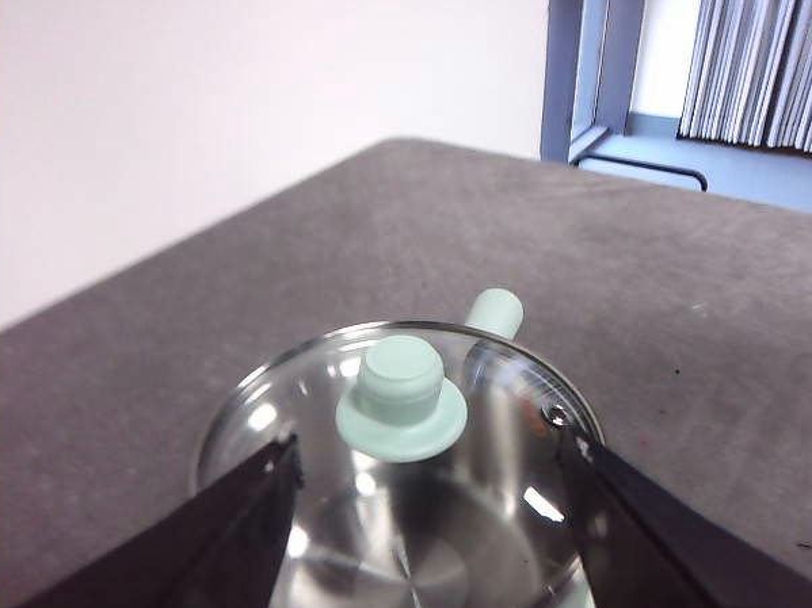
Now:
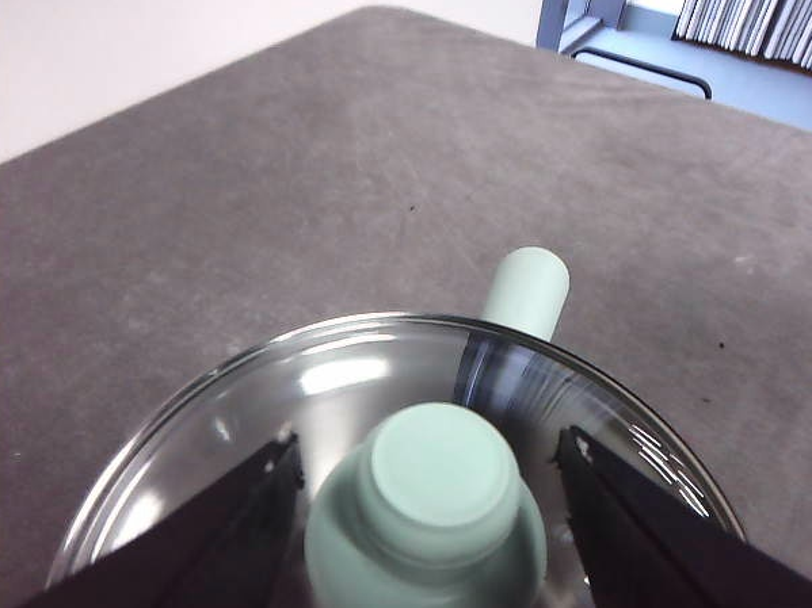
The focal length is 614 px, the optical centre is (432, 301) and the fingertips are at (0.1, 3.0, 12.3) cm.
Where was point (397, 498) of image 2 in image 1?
[377, 370]
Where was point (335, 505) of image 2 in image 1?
[351, 397]
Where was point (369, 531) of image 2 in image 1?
[365, 390]
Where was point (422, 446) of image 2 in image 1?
[391, 351]
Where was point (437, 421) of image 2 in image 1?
[401, 343]
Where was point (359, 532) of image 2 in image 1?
[361, 399]
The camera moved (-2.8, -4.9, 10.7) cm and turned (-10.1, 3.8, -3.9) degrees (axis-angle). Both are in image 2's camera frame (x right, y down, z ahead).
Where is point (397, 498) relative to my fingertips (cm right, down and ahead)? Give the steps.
Match in image 1: (377, 370)
Lens distortion: small
Without the rotation = (377, 370) rotated by (10.1, -3.8, 3.9) degrees = (335, 256)
Parallax in y = 256 - 498 = -242 px
Pixels from centre = 256 - 301 = -45 px
Depth = (focal length × move down - pixels from centre × move ahead) / parallax = (614 × (-4.9) - (-45) × 10.7) / (-242) = (-3008.6 - (-481.5)) / (-242) = -2527.1 / (-242) = 10.4 cm
Right of the camera = (x - centre x) × depth / focal length = (397 - 432) × 10.4 / 614 = -0.6 cm
Down from the camera = (y - centre y) × depth / focal length = (498 - 301) × 10.4 / 614 = 3.3 cm
From the fingertips = (right, down, depth) - fingertips = (-0.6, 3.3, 10.4) - (0.1, 3.0, 12.3) = (-0.7, 0.3, -1.9) cm
Between the fingers? yes
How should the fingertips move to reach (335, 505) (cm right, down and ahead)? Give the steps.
Match in image 1: (351, 397)
Lens distortion: small
Without the rotation = (351, 397) rotated by (10.1, -3.8, 3.9) degrees = (308, 281)
Parallax in y = 281 - 505 = -224 px
Pixels from centre = 281 - 301 = -20 px
Depth = (focal length × move down - pixels from centre × move ahead) / parallax = (614 × (-4.9) - (-20) × 10.7) / (-224) = (-3008.6 - (-214)) / (-224) = -2794.6 / (-224) = 12.5 cm
Right of the camera = (x - centre x) × depth / focal length = (335 - 432) × 12.5 / 614 = -2.0 cm
Down from the camera = (y - centre y) × depth / focal length = (505 - 301) × 12.5 / 614 = 4.2 cm
From the fingertips = (right, down, depth) - fingertips = (-2.0, 4.2, 12.5) - (0.1, 3.0, 12.3) = (-2.1, 1.2, 0.2) cm
Between the fingers? maybe
